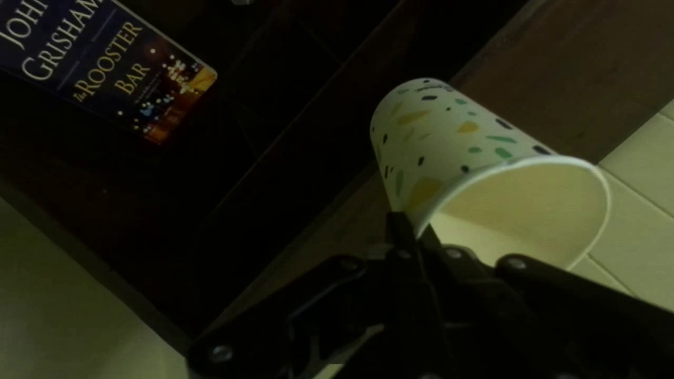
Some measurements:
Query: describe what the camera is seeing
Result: A black gripper is at the rim of a white cup with colourful speckles, with a John Grisham book on a dark surface at the upper left and pale tiles on the right.
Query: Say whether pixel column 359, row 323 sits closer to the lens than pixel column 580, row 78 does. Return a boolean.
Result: true
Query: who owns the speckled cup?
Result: I can't tell from the photo who owns it.
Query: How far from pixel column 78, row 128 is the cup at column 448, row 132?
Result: 365 millimetres
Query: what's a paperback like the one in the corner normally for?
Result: It's normally used for reading.
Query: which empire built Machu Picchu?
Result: The Inca Empire
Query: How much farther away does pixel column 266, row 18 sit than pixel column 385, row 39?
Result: 73 millimetres
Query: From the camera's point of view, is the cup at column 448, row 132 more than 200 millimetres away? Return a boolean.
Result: false
